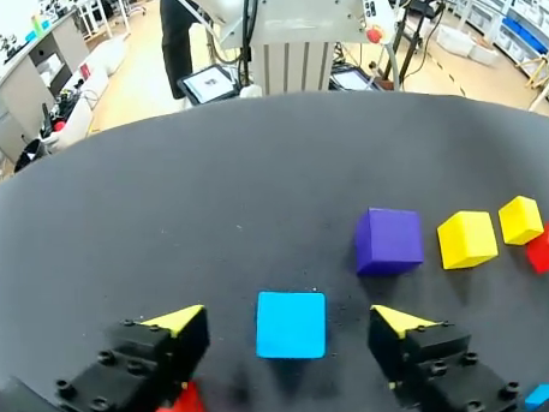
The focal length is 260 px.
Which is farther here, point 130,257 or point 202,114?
point 202,114

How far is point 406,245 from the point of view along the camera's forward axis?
115mm

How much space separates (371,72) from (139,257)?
1.780m

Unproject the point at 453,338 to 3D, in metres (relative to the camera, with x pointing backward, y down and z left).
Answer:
(-0.054, 0.039, -0.053)

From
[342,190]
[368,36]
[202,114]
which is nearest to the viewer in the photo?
[342,190]

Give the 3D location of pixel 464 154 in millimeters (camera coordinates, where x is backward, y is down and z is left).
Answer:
(-184, -51, -174)

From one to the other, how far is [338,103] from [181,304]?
199 millimetres

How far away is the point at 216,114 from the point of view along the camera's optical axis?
20.5 centimetres

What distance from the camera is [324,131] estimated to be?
19.2 centimetres

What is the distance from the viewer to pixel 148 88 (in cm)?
146.5

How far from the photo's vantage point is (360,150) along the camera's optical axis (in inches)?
7.19

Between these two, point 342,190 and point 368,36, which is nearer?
point 342,190

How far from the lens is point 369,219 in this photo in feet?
0.409

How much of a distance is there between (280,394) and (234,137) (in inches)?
6.99

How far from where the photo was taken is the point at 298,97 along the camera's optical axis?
0.695ft

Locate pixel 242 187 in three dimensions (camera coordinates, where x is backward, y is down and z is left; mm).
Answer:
(-170, -12, 22)

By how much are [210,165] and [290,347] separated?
133 mm

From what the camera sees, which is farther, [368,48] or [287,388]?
[368,48]

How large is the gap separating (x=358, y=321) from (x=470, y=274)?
0.091 metres

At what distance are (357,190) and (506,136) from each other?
0.768 feet

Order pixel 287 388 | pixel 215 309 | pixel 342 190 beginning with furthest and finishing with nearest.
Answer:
pixel 342 190 > pixel 215 309 > pixel 287 388

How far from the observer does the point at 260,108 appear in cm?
20.6

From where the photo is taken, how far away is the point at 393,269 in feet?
0.413
